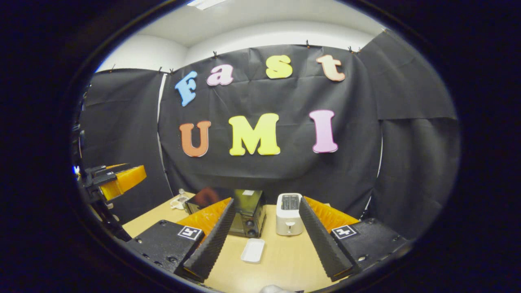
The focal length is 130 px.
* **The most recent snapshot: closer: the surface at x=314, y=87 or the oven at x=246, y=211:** oven at x=246, y=211
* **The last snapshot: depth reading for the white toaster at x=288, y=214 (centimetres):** 46
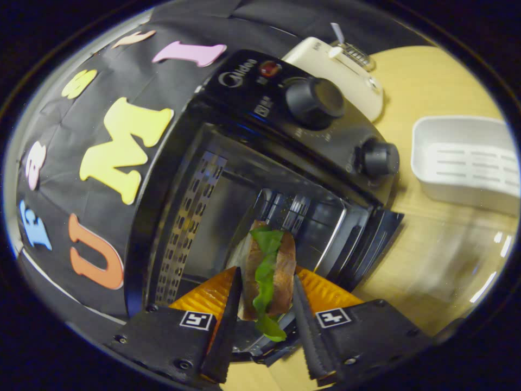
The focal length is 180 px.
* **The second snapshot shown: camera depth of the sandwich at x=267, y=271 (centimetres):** 11
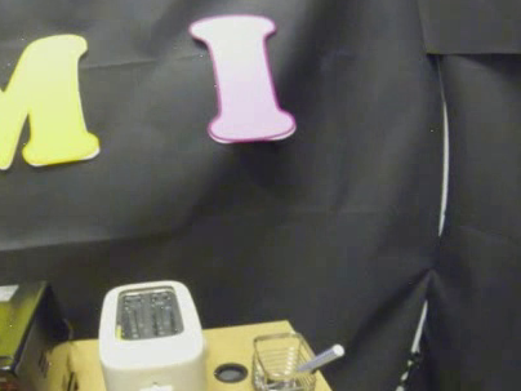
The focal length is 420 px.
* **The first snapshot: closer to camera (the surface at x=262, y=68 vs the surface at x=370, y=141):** surface at x=370, y=141
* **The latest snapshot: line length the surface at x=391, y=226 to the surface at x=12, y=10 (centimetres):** 97
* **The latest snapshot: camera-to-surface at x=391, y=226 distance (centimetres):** 93
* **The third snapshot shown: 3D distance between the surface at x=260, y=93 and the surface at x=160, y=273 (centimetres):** 46
